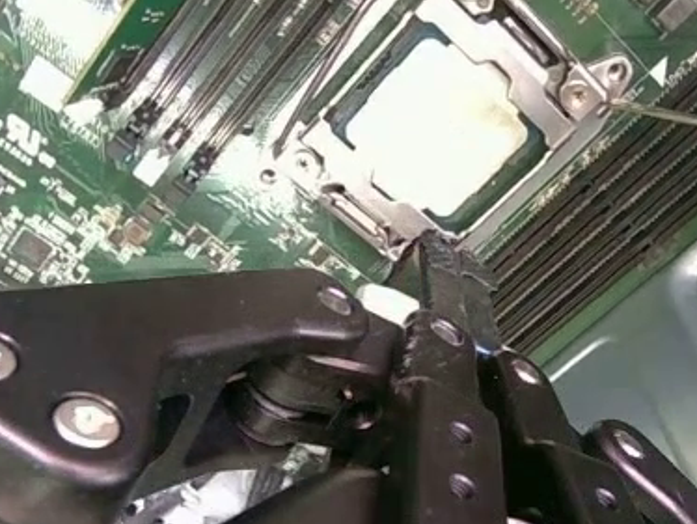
<question>At what distance from the camera does the cpu cover near (355,204) appear?
1. 0.109 m 2. 0.234 m</question>
<answer>2. 0.234 m</answer>
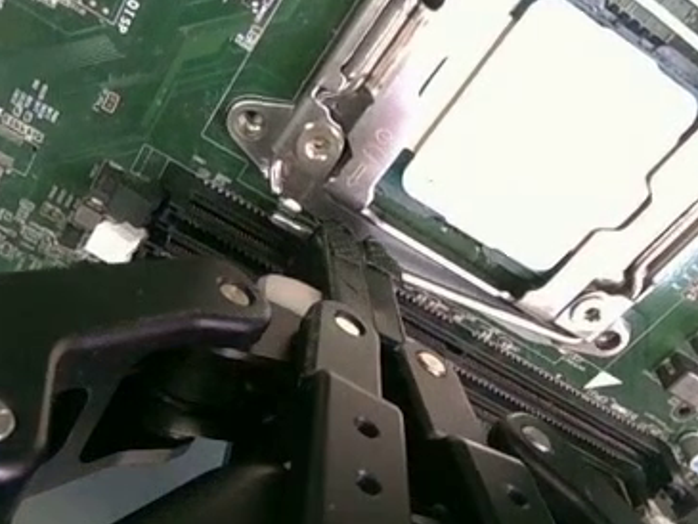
<question>At what distance from the camera does pixel (681,270) appear?
1. 0.240 m 2. 0.167 m 3. 0.493 m 4. 0.344 m</question>
<answer>2. 0.167 m</answer>
